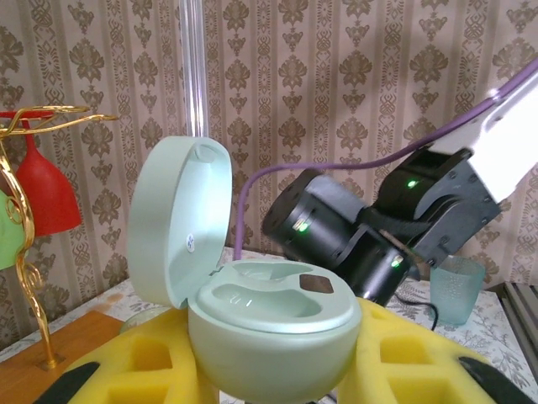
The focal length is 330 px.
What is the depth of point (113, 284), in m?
0.68
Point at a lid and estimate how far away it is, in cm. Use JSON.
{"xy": [186, 199], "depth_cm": 8.0}
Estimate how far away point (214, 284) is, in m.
0.08
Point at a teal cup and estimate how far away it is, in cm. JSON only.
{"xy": [456, 281], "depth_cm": 49.7}
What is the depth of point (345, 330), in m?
0.06
